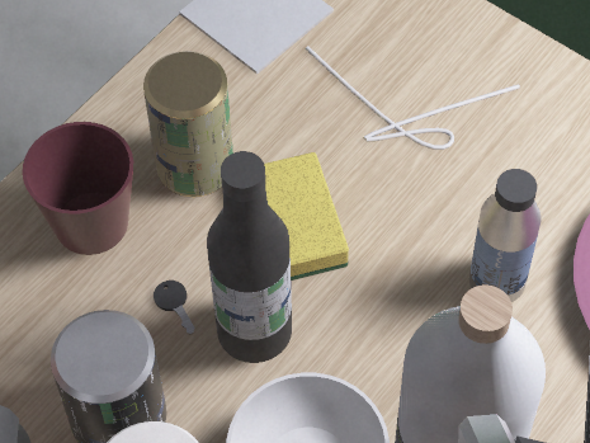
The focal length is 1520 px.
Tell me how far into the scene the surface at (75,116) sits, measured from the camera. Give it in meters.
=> 1.33m.
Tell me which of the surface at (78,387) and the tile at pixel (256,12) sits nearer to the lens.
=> The surface at (78,387).
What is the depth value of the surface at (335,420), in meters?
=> 1.16m.
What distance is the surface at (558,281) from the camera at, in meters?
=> 1.24m.
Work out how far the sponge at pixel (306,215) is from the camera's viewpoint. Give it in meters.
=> 1.24m.
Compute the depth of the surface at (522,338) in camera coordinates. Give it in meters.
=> 0.91m.
